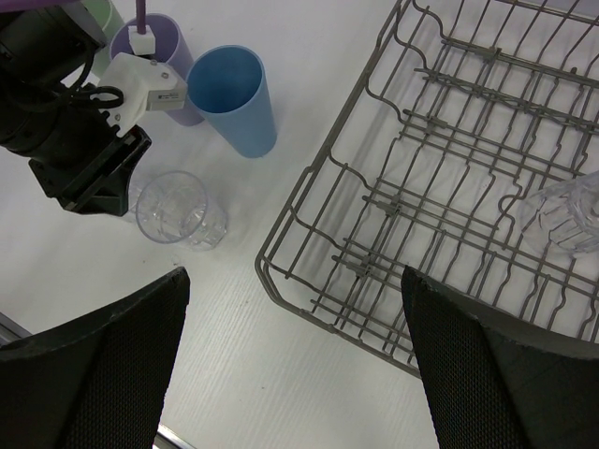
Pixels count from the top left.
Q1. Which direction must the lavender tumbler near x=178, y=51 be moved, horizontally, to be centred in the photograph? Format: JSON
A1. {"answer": "right"}

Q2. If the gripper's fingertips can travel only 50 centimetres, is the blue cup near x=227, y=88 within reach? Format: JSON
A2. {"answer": true}

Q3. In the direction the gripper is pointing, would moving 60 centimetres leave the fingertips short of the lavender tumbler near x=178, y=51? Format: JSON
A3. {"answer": false}

